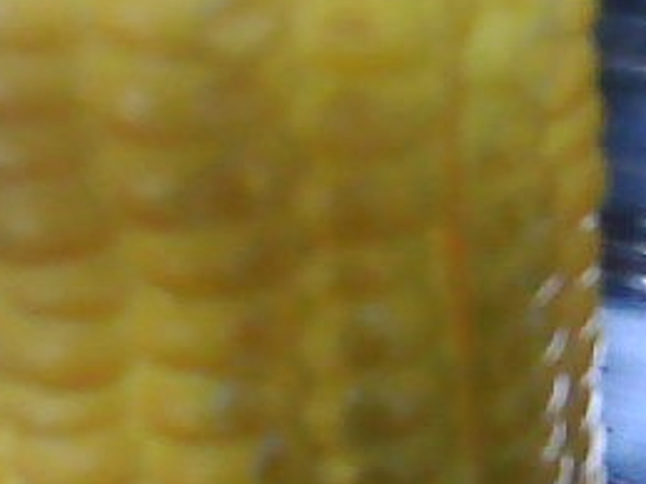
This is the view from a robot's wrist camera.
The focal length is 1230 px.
Input: Depth to the spot at (362, 61), please. (Unit: inches) Roughly is fine.
Output: 3
Input: Tell me the distance from the viewpoint to the spot at (380, 220). (Unit: inches) Roughly is fine.
Output: 3
Input: Please tell me the depth of the spot at (1, 250) as seen from the camera. (Unit: inches) Roughly is fine.
Output: 3
Input: Camera distance of the spot at (51, 168)? (Unit: inches) Roughly is fine.
Output: 3
Input: Depth reading at the spot at (51, 233)? (Unit: inches) Roughly is fine.
Output: 3
Input: Please tell me the depth of the spot at (245, 243) as seen from the camera. (Unit: inches) Roughly is fine.
Output: 3
